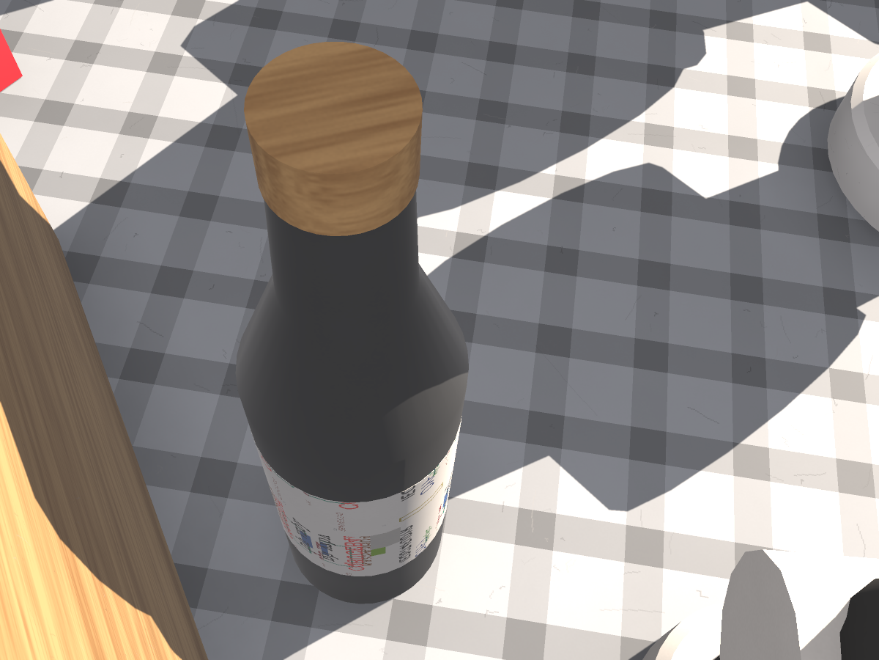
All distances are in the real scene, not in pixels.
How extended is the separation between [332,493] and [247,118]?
11.3 cm

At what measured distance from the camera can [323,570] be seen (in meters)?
0.307

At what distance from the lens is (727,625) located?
247mm

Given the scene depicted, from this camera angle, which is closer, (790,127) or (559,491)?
(559,491)

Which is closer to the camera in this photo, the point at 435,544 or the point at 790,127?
the point at 435,544

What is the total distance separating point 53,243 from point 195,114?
110 millimetres

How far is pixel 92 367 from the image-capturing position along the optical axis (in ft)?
1.106

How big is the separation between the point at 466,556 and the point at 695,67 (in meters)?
0.297

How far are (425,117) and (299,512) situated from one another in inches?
10.22

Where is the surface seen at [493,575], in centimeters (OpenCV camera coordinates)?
(2.1, 9.4, 34.5)

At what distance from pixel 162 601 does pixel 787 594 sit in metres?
0.176

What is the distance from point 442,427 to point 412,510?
0.046 m

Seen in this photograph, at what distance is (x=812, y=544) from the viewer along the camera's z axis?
0.357 meters

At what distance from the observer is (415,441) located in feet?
0.716

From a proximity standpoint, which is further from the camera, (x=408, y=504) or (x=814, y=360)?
(x=814, y=360)

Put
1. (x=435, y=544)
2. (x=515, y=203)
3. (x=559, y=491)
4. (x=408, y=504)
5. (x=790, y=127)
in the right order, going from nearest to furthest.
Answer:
1. (x=408, y=504)
2. (x=435, y=544)
3. (x=559, y=491)
4. (x=515, y=203)
5. (x=790, y=127)

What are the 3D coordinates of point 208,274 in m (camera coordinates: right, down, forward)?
(-0.104, -0.025, 0.406)

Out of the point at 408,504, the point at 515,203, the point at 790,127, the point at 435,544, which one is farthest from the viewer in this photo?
the point at 790,127

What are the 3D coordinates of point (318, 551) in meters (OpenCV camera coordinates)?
(-0.039, 0.071, 0.287)

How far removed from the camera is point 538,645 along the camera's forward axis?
33.3cm

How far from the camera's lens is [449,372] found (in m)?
0.219

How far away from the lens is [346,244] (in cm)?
16.2

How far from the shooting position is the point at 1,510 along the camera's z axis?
5.37 inches
